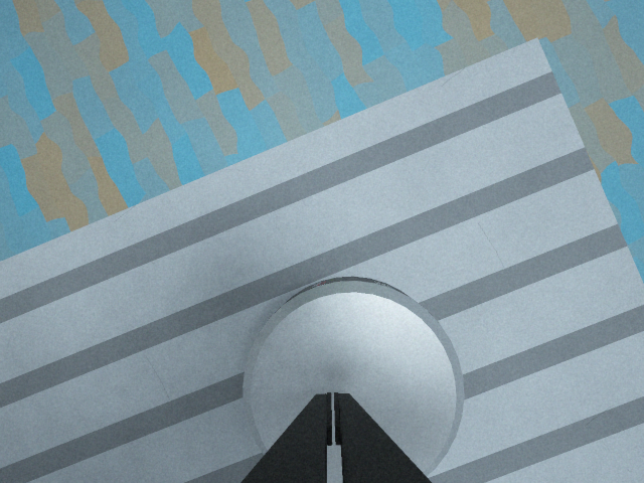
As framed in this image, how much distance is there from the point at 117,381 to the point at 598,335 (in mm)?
221

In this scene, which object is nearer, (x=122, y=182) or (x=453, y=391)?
(x=453, y=391)

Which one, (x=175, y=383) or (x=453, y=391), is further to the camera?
(x=175, y=383)

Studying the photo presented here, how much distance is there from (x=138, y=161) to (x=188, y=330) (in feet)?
0.27

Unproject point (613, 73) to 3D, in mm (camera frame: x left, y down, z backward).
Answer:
(-131, -75, -192)

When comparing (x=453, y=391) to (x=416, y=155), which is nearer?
(x=453, y=391)

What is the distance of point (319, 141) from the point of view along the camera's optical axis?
0.20m

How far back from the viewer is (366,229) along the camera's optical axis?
0.642 ft

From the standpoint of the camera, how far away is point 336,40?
199 mm

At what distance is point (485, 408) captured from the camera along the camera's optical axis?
0.629ft

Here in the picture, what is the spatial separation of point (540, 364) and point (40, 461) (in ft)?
0.77

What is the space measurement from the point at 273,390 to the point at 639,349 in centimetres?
16.2

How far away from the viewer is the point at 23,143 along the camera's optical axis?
0.20m

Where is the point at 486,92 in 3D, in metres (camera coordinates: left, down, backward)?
(-0.075, -0.068, -0.194)

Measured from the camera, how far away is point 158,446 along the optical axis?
19.9 cm

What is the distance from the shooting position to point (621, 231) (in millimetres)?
190

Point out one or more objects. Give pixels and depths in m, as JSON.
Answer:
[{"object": "can", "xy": [361, 361], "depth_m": 0.160}]

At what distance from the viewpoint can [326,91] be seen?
198mm
